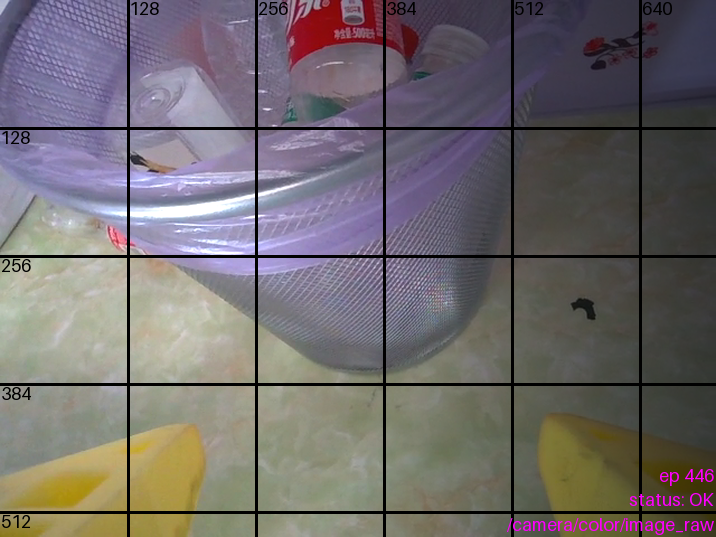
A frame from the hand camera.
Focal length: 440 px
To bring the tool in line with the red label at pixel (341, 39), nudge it left.
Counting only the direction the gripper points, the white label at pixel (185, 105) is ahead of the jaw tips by 7.3in.
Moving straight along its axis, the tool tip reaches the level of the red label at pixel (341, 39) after 6.4in.
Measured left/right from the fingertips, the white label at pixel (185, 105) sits 3.9in to the left.
